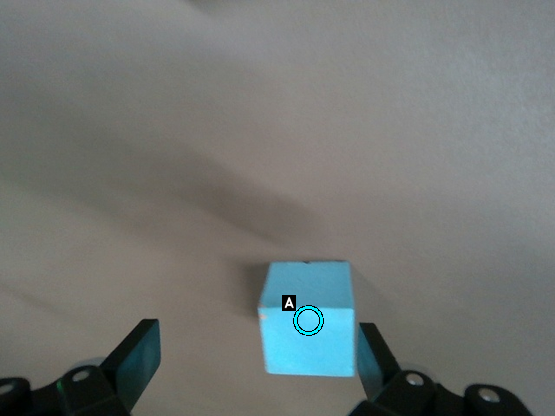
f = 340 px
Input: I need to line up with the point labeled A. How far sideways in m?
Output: right 0.028
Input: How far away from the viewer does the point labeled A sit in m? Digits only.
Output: 0.210
